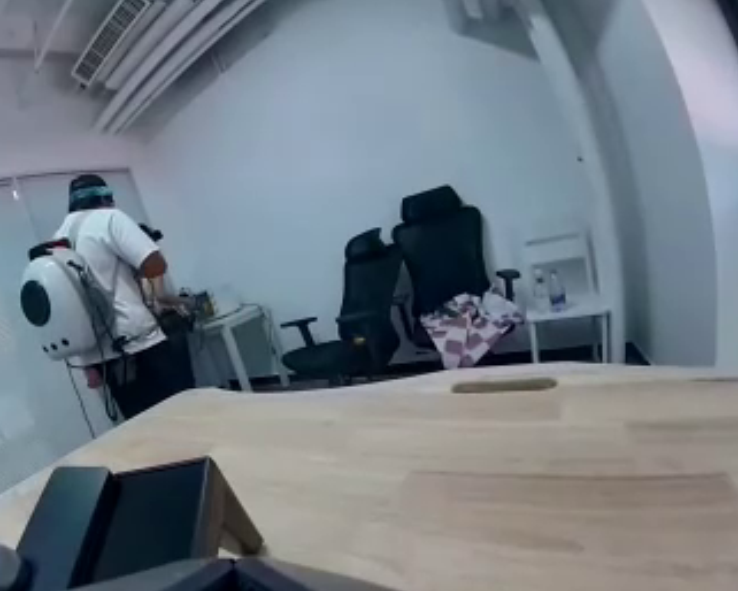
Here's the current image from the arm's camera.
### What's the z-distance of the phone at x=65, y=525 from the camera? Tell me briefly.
Depth: 0.10 metres.

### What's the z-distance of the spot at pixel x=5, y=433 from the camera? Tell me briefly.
Depth: 1.32 metres.

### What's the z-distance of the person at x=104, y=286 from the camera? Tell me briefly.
Depth: 1.15 metres.

